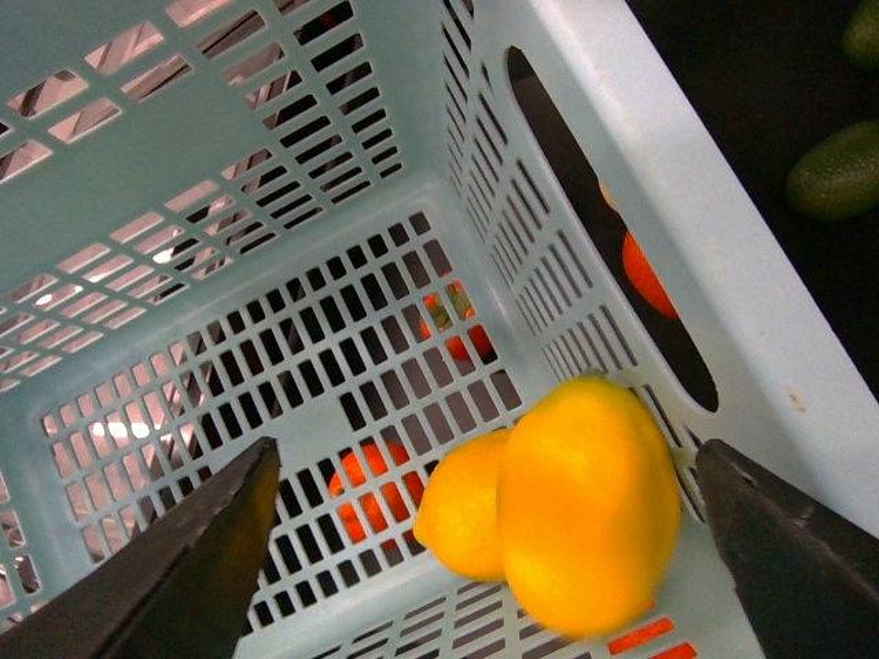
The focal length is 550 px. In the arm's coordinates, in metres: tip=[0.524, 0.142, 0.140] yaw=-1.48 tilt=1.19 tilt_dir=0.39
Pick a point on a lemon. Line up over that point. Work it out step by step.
Lemon: at (588, 500)
Going straight down, the gripper lands at: (649, 547)
Offset right in the image: about -0.013 m
Offset up in the image: about 0.013 m
Image right, in the arm's axes = (cos(yaw), sin(yaw)) = (cos(-1.48), sin(-1.48)) = (0.091, -0.996)
Image up, in the arm's axes = (-sin(yaw), cos(yaw)) = (0.996, 0.091)
Move = offset right * image right + offset up * image up = -0.013 * (0.091, -0.996) + 0.013 * (0.996, 0.091) = (0.012, 0.014) m
Goal = tip + move = (0.524, 0.142) + (0.012, 0.014) = (0.536, 0.156) m
Distance to move = sqrt(0.012^2 + 0.014^2) = 0.018 m
Already lined up (within 0.02 m)? 0.018 < 0.02, so yes
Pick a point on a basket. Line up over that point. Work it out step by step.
Basket: at (659, 220)
Going straight down, the gripper lands at: (649, 547)
Offset right in the image: about 0.038 m
Offset up in the image: about 0.046 m
Image right, in the arm's axes = (cos(yaw), sin(yaw)) = (cos(-1.48), sin(-1.48)) = (0.091, -0.996)
Image up, in the arm's axes = (-sin(yaw), cos(yaw)) = (0.996, 0.091)
Move = offset right * image right + offset up * image up = 0.038 * (0.091, -0.996) + 0.046 * (0.996, 0.091) = (0.049, -0.034) m
Goal = tip + move = (0.524, 0.142) + (0.049, -0.034) = (0.573, 0.108) m
Distance to move = sqrt(0.049^2 + (-0.034)^2) = 0.060 m
Already lined up (within 0.02 m)? 0.060 >= 0.02, so no
